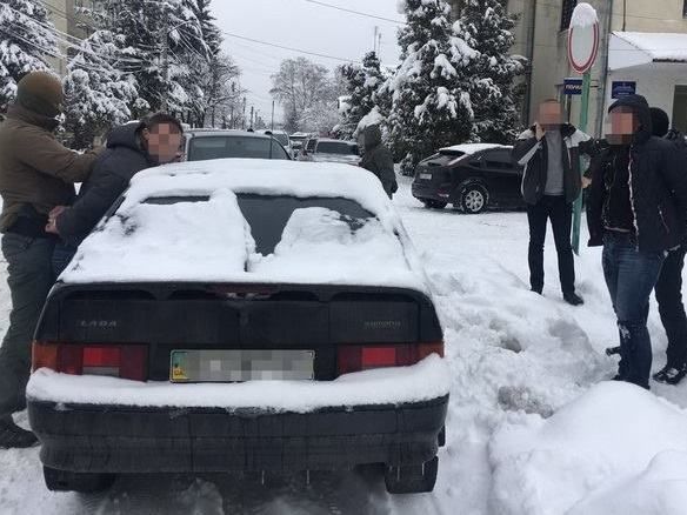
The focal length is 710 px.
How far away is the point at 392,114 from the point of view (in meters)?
25.4

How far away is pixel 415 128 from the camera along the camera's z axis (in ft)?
80.3

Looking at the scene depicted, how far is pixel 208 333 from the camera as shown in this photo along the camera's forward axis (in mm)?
2856

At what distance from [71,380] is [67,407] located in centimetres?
11

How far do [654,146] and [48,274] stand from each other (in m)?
3.71

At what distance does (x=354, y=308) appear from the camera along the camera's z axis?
2.93 metres

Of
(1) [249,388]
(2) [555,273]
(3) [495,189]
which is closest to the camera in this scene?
(1) [249,388]

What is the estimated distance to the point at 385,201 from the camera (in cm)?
390

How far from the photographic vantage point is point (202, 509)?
3285 mm

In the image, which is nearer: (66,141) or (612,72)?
(612,72)

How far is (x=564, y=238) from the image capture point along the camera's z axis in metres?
6.49

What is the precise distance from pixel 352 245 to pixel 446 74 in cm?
2136

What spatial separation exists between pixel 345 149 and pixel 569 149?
17030 millimetres

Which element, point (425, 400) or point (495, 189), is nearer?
point (425, 400)

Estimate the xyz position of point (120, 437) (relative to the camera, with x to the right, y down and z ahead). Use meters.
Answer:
(-0.87, 0.70, 2.79)

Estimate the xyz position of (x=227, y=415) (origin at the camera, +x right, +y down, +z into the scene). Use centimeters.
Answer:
(-45, 61, 277)

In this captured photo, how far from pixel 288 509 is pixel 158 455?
79cm

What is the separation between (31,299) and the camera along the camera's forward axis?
4.05 meters

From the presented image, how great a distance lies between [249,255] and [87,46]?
117ft

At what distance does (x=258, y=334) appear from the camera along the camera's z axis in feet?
9.41

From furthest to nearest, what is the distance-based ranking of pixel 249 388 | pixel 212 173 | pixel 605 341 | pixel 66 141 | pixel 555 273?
pixel 66 141
pixel 555 273
pixel 605 341
pixel 212 173
pixel 249 388

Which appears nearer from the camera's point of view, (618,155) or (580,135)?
(618,155)

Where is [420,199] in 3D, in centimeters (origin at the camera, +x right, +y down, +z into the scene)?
(175, -132, 1619)
